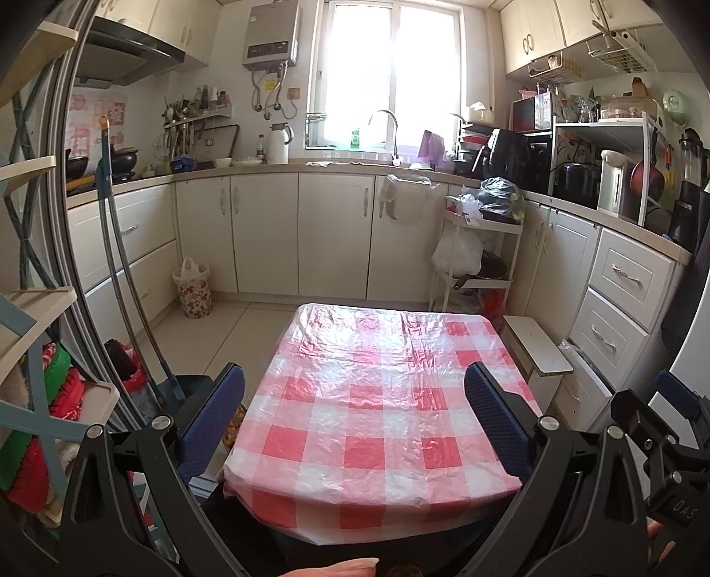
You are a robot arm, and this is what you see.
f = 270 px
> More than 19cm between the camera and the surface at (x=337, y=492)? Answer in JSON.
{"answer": true}
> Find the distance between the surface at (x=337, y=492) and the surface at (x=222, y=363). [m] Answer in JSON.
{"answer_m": 0.968}
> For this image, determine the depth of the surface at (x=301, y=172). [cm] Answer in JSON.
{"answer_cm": 121.2}
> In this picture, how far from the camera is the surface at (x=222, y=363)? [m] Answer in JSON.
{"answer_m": 1.057}
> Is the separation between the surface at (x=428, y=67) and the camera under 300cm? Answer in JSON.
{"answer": true}
